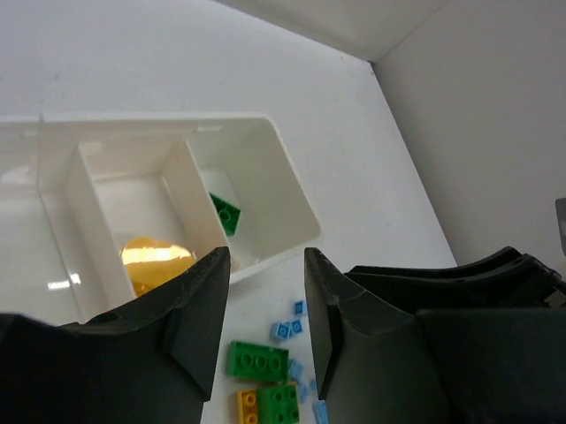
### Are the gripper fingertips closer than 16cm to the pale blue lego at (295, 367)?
No

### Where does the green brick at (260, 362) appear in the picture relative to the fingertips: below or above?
Below

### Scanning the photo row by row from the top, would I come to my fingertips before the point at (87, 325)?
Yes

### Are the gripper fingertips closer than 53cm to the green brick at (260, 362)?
Yes

